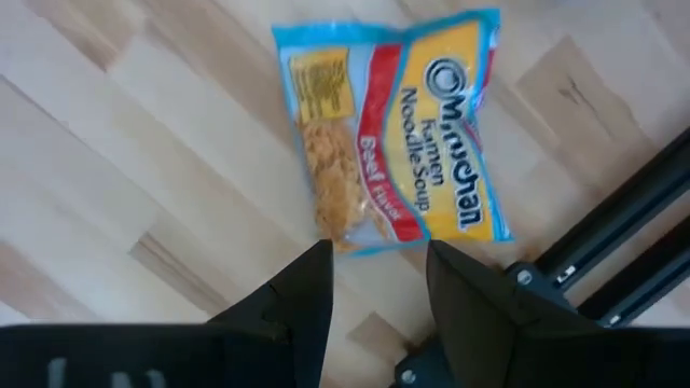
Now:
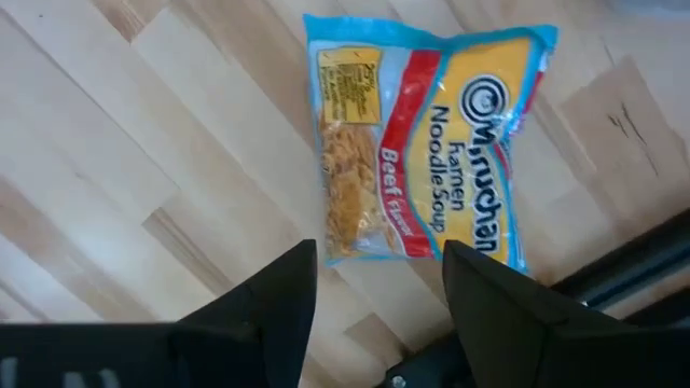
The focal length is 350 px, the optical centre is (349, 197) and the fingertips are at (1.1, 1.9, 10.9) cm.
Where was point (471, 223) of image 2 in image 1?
[453, 196]
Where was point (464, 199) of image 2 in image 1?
[443, 173]
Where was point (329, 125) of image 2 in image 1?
[307, 124]
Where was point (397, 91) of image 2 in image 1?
[366, 82]
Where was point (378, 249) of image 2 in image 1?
[370, 239]
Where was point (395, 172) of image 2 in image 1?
[376, 158]
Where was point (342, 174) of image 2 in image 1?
[325, 170]
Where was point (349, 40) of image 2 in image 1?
[316, 44]
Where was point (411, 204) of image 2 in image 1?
[394, 187]
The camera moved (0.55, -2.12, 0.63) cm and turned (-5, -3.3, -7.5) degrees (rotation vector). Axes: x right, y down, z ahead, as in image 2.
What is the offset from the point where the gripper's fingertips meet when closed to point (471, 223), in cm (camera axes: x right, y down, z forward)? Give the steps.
Match in image 1: (453, 196)
Lens distortion: small
Without the rotation = (453, 196) rotated by (5, 3.3, 7.5) degrees = (477, 180)
Disparity in y = 180 − 223 = -43 px
Pixels from centre = 180 − 197 = -17 px
Depth = (focal length × move down − pixels from centre × move ahead) / disparity = (350 × (-2.12) − (-17) × 0.63) / (-43) = (-742 − (-10.71)) / (-43) = -731.29 / (-43) = 17.0 cm
Right of the camera = (x − centre x) × depth / focal length = (471 − 349) × 17.0 / 350 = 5.9 cm
Down from the camera = (y − centre y) × depth / focal length = (223 − 197) × 17.0 / 350 = 1.3 cm
From the fingertips = (right, down, depth) − fingertips = (5.9, 1.3, 17.0) − (1.1, 1.9, 10.9) = (4.8, -0.6, 6.1) cm
Would the fingertips close on that exact spot? no
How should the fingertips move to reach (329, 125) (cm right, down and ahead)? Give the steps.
Match in image 1: (307, 124)
Lens distortion: small
Without the rotation = (307, 124) rotated by (5, 3.3, 7.5) degrees = (339, 88)
Disparity in y = 88 − 125 = -37 px
Pixels from centre = 88 − 197 = -109 px
Depth = (focal length × move down − pixels from centre × move ahead) / disparity = (350 × (-2.12) − (-109) × 0.63) / (-37) = (-742 − (-68.67)) / (-37) = -673.33 / (-37) = 18.2 cm
Right of the camera = (x − centre x) × depth / focal length = (329 − 349) × 18.2 / 350 = -1.0 cm
Down from the camera = (y − centre y) × depth / focal length = (125 − 197) × 18.2 / 350 = -3.7 cm
From the fingertips = (right, down, depth) − fingertips = (-1.0, -3.7, 18.2) − (1.1, 1.9, 10.9) = (-2.1, -5.6, 7.3) cm
Would the fingertips close on that exact spot? no
